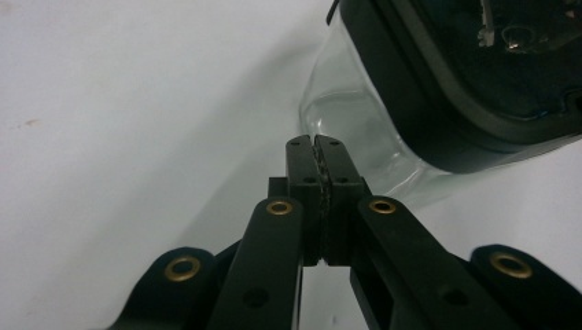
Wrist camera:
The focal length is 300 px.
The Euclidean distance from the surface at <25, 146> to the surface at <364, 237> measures 14 centimetres.
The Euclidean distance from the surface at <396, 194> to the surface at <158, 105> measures 12 centimetres.
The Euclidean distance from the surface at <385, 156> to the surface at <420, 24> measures 8 centimetres.
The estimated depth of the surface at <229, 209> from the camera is 13 centimetres.
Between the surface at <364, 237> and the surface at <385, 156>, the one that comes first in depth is the surface at <364, 237>.
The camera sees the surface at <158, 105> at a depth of 14 centimetres.
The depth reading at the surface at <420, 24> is 8 centimetres.
